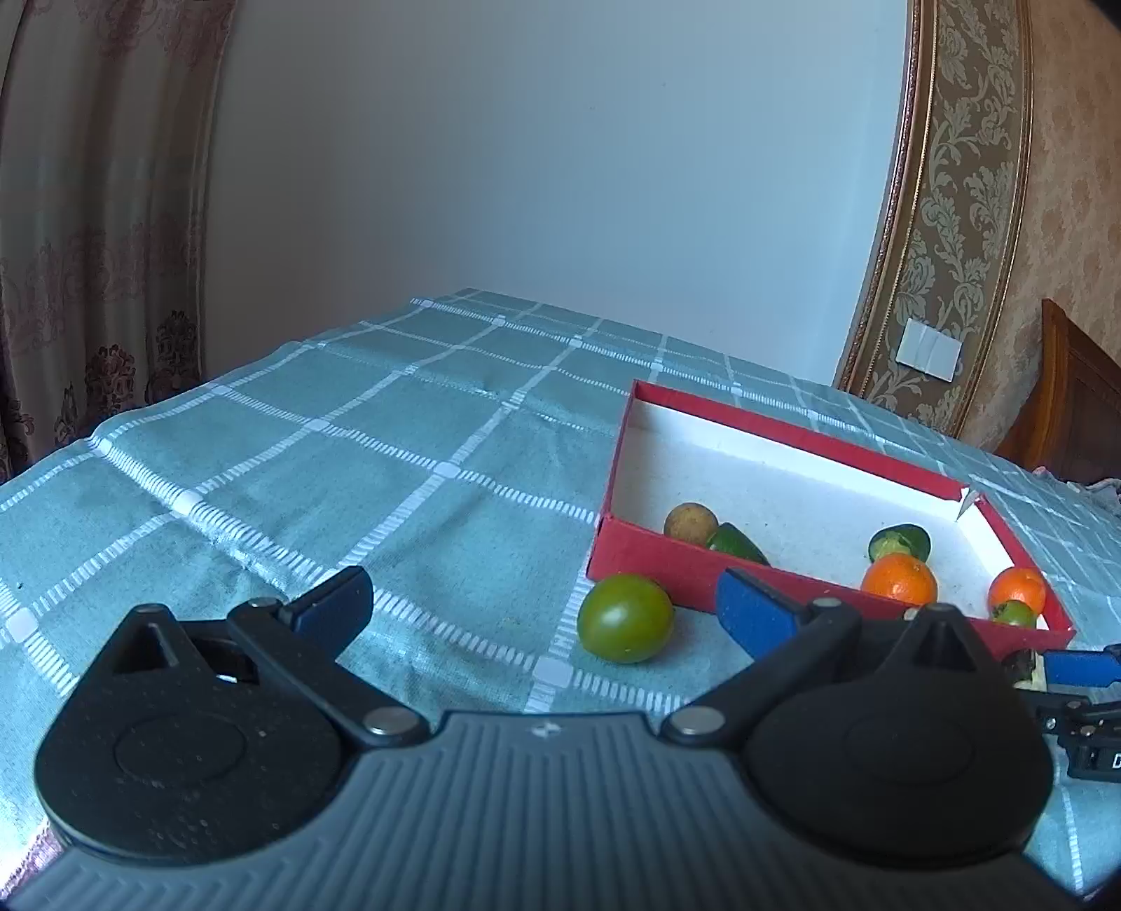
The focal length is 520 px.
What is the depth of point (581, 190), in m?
0.797
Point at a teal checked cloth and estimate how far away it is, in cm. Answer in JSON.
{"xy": [351, 456], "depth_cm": 27.1}
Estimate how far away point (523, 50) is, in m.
0.693
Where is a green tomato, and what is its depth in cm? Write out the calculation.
Position in the image: (626, 628)
Opposite edges: (576, 619), (674, 619)
Size in pixels = 674 - 576 = 98 px
Physical size ~ 3.5 cm
Depth = focal length * physical size / size in pixels = 520 * 3.5 / 98 = 18.6 cm
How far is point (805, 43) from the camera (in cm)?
63.8
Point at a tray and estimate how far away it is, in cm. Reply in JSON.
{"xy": [659, 554], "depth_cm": 20.2}
